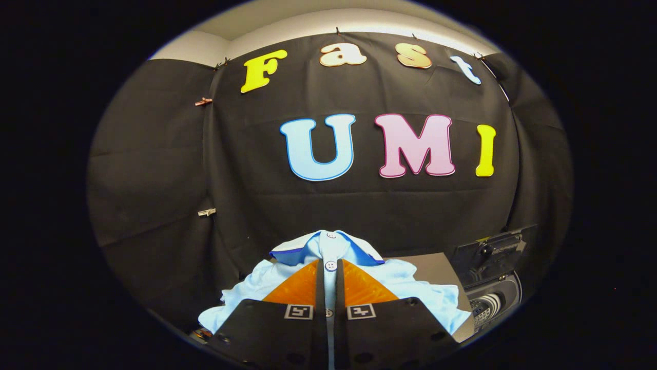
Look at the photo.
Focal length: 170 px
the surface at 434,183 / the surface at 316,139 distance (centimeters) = 56.6
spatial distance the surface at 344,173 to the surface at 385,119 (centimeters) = 32.6
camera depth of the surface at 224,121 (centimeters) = 70.9
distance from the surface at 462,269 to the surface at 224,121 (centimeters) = 172.4
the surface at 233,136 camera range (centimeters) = 72.8
